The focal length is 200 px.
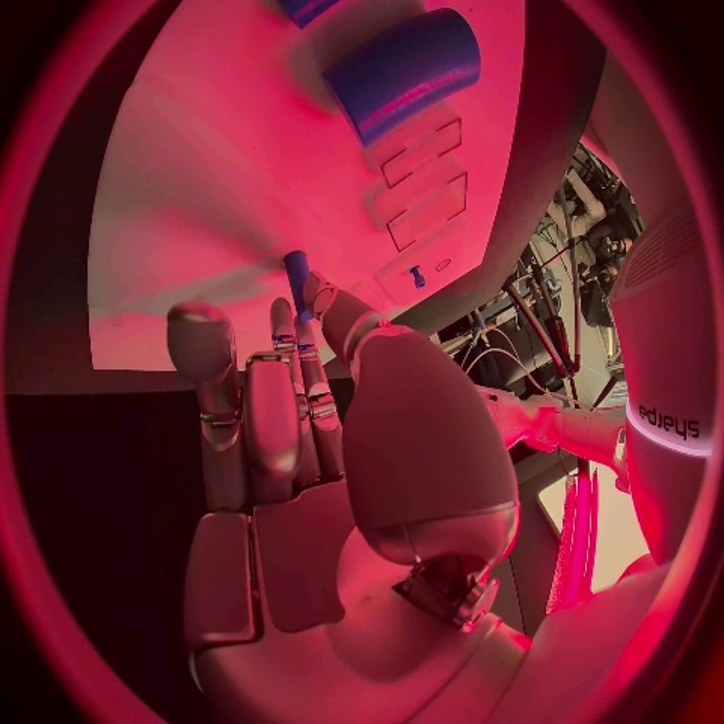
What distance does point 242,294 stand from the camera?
0.148 metres

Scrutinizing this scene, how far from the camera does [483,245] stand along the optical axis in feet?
0.818

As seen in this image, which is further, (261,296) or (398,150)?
(261,296)

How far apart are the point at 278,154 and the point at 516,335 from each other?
173.1 cm

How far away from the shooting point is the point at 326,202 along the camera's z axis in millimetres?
117

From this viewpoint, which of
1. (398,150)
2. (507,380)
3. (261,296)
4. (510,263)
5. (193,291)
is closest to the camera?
(398,150)

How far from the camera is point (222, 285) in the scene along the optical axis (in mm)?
129

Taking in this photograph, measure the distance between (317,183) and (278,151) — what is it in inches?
1.20

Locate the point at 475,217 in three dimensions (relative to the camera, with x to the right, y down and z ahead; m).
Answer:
(0.137, -0.130, 0.186)

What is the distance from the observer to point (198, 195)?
71 mm

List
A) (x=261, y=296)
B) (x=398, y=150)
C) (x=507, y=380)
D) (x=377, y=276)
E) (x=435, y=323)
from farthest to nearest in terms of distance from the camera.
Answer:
(x=507, y=380) → (x=435, y=323) → (x=377, y=276) → (x=261, y=296) → (x=398, y=150)

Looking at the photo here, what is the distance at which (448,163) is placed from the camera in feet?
0.327

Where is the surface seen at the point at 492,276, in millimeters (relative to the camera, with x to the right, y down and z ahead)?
(330, -162, 409)

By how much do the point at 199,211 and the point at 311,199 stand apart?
0.067 m

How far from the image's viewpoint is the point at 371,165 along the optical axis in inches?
4.10

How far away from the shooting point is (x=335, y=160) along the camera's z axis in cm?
9.4

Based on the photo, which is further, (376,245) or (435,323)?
(435,323)

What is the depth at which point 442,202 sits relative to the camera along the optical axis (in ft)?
0.417

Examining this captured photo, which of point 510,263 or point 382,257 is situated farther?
point 510,263

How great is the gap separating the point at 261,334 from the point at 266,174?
0.497ft

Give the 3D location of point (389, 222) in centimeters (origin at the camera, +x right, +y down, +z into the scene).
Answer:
(2.4, -7.7, 12.9)

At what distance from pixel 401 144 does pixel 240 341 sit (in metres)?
0.208

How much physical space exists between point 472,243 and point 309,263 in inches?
8.72
